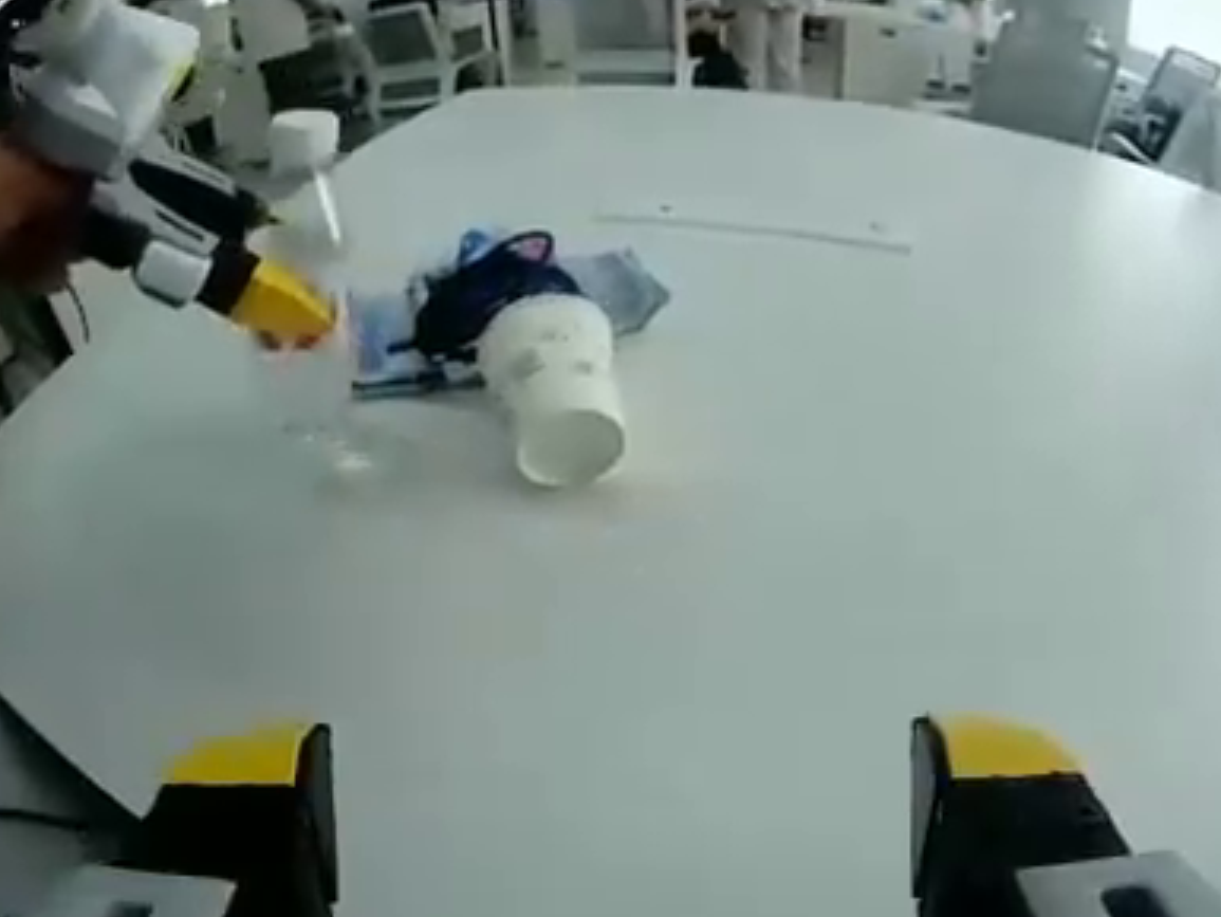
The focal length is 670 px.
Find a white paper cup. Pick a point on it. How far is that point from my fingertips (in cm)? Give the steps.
Where the fingertips would meet: at (671, 720), depth ≈ 12.8 cm
White paper cup: at (547, 347), depth ≈ 31.9 cm
Ahead = object depth - fingertip depth = 31.9 - 12.8 = 19.1 cm
Right of the fingertips ≈ -4.4 cm
Down from the fingertips ≈ -10.3 cm
Total distance = √(ahead² + right² + down²) = √(19.1² + (-4.4)² + (-10.3)²) = 22.1 cm
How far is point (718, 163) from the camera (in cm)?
69.6
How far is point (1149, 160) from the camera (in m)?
1.473
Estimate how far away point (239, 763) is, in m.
0.084
